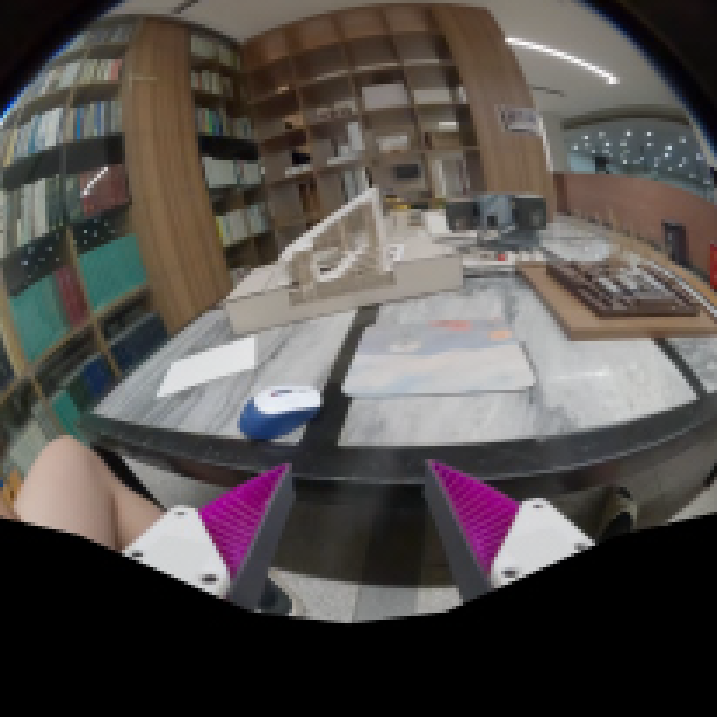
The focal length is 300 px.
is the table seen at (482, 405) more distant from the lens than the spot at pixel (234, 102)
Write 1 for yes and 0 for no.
0
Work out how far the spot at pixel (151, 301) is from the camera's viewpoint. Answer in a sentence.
Its depth is about 1.46 metres.
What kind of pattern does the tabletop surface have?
Grey marble-like pattern
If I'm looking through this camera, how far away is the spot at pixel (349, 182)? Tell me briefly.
6.29 metres from the camera.
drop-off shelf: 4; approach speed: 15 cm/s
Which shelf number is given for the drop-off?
Shelf 4
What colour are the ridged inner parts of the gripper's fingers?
Magenta purple
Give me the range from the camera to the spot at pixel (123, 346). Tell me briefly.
Roughly 1.18 metres.
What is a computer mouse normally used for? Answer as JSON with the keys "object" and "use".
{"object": "computer mouse", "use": "moving a pointer and clicking on a computer screen"}
